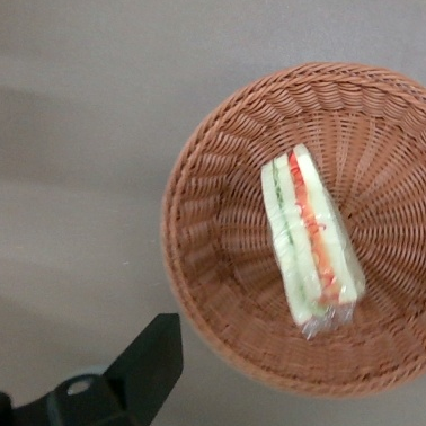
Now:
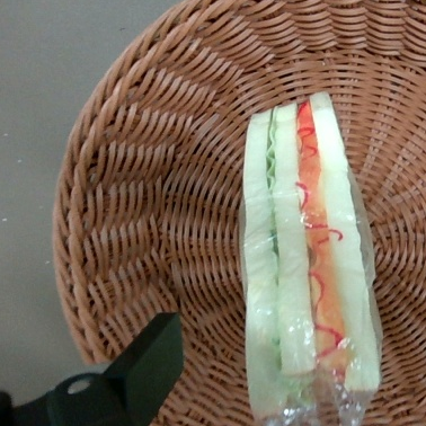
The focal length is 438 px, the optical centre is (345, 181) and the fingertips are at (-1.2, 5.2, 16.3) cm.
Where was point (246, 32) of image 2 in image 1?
[247, 120]
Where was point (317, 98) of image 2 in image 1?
[297, 149]
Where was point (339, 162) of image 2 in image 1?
[317, 185]
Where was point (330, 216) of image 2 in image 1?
[317, 217]
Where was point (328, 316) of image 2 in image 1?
[324, 269]
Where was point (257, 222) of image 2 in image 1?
[278, 230]
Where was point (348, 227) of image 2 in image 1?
[328, 221]
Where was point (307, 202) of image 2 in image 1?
[303, 212]
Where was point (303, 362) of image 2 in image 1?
[315, 294]
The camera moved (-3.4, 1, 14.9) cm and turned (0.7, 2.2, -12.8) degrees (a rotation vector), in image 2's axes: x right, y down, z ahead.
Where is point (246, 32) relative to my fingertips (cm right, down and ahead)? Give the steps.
Match in image 1: (247, 120)
Lens distortion: small
With the camera's turn undone = (247, 120) rotated by (-0.7, -2.2, 12.8) degrees = (245, 103)
Disparity in y = 103 - 32 = 71 px
Pixels from centre = 103 - 181 = -78 px
Depth = (focal length × move down - pixels from centre × move ahead) / disparity = (438 × 1 - (-78) × 14.9) / 71 = (438 - (-1162.2)) / 71 = 1600.2 / 71 = 22.5 cm
Right of the camera = (x - centre x) × depth / focal length = (246 - 345) × 22.5 / 438 = -5.1 cm
Down from the camera = (y - centre y) × depth / focal length = (32 - 181) × 22.5 / 438 = -7.7 cm
From the fingertips = (right, down, depth) - fingertips = (-5.1, -7.7, 22.5) - (-1.2, 5.2, 16.3) = (-3.9, -12.9, 6.2) cm
Between the fingers? no
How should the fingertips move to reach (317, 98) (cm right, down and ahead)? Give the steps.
Match in image 1: (297, 149)
Lens distortion: small
With the camera's turn undone = (297, 149) rotated by (-0.7, -2.2, 12.8) degrees = (288, 142)
Disparity in y = 142 - 98 = 44 px
Pixels from centre = 142 - 181 = -39 px
Depth = (focal length × move down - pixels from centre × move ahead) / disparity = (438 × 1 - (-39) × 14.9) / 44 = (438 - (-581.1)) / 44 = 1019.1 / 44 = 23.2 cm
Right of the camera = (x - centre x) × depth / focal length = (317 - 345) × 23.2 / 438 = -1.5 cm
Down from the camera = (y - centre y) × depth / focal length = (98 - 181) × 23.2 / 438 = -4.4 cm
From the fingertips = (right, down, depth) - fingertips = (-1.5, -4.4, 23.2) - (-1.2, 5.2, 16.3) = (-0.3, -9.6, 6.9) cm
Between the fingers? no
